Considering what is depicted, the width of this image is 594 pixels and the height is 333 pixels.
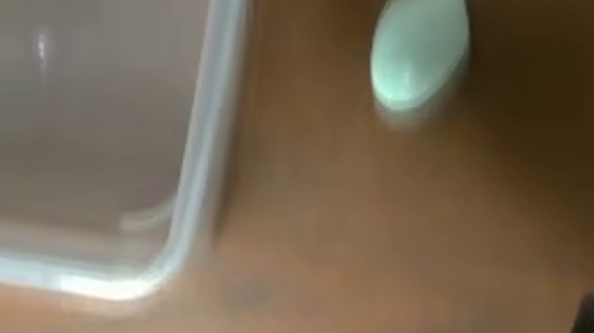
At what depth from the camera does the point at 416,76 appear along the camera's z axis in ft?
0.944

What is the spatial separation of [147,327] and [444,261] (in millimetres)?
115

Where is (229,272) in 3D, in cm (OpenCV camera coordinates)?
(-2.7, 4.0, 29.3)

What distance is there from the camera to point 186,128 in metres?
0.299

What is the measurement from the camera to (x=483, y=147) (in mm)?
293

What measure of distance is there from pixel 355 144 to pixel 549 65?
0.080 meters

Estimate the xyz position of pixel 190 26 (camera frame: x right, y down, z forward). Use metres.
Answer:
(-0.045, -0.059, 0.305)

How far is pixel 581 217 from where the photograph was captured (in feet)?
0.944

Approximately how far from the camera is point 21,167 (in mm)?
303

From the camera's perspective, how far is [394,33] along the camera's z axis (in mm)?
290

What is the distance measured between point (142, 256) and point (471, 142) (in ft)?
0.443

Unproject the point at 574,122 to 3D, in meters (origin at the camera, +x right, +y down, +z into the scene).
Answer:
(0.102, -0.018, 0.292)

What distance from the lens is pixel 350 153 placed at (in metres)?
0.296

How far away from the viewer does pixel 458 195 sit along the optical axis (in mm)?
292

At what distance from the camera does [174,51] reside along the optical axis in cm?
30.4

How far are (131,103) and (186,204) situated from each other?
10.6cm

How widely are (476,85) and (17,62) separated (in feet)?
0.628

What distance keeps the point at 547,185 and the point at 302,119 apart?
9.3 cm
